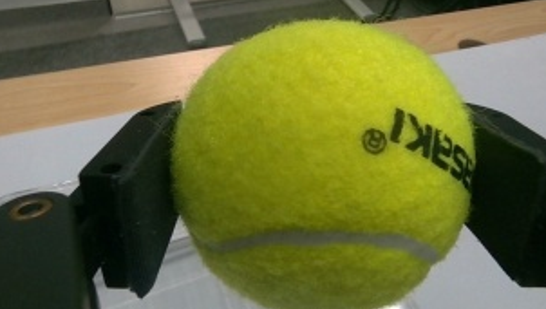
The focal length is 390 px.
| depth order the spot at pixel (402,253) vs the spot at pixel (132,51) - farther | spot at pixel (132,51) |
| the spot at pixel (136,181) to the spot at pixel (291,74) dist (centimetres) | 3.7 |
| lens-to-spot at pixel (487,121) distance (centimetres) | 9.3 |
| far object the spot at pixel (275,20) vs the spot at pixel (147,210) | spot at pixel (275,20) |
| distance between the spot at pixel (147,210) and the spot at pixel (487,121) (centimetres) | 8.2 |
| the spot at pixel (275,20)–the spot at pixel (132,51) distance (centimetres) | 66.7 |
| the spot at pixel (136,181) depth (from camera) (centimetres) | 7.9 |
